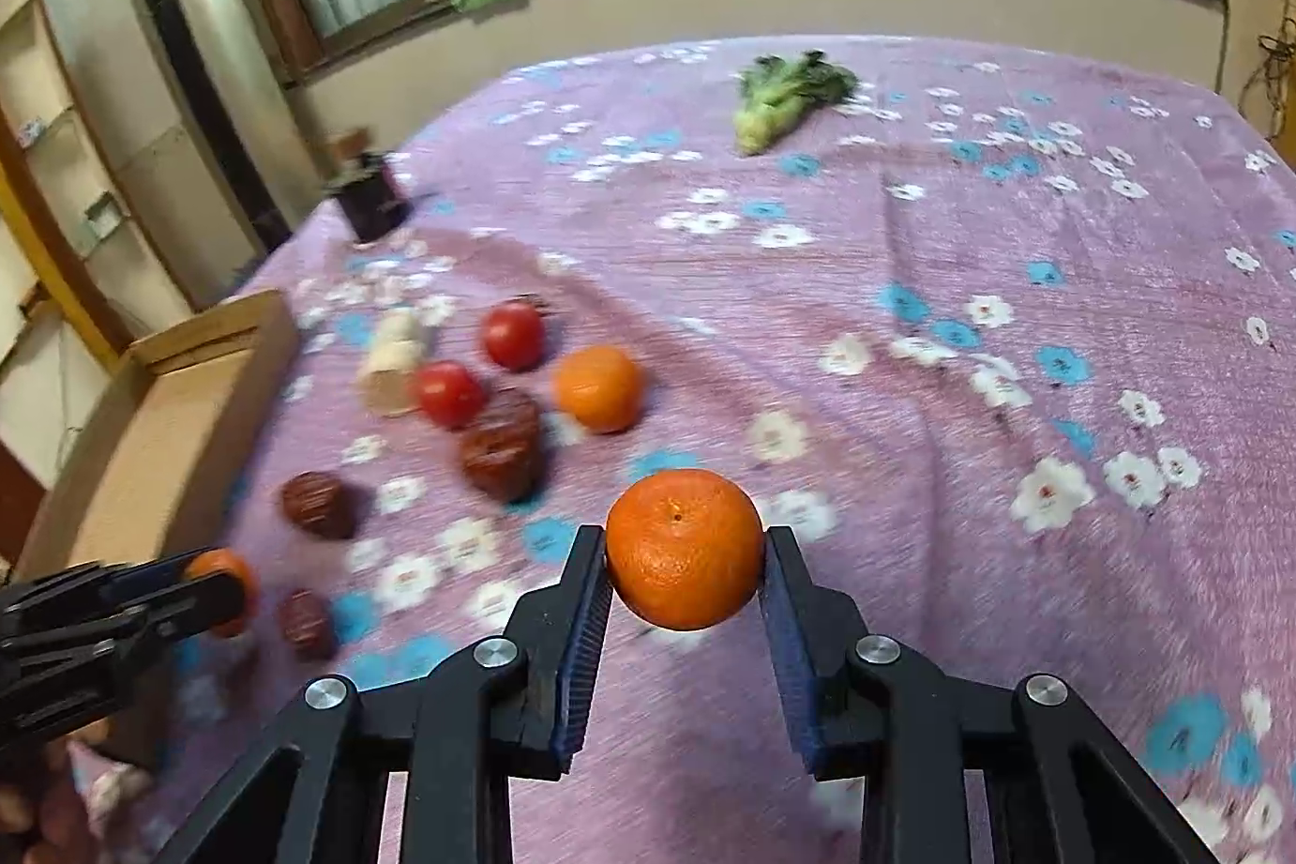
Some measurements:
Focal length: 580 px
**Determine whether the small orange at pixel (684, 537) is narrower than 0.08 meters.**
Yep.

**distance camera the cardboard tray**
About 0.336 meters.

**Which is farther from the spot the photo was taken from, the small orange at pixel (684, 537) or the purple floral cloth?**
The purple floral cloth.

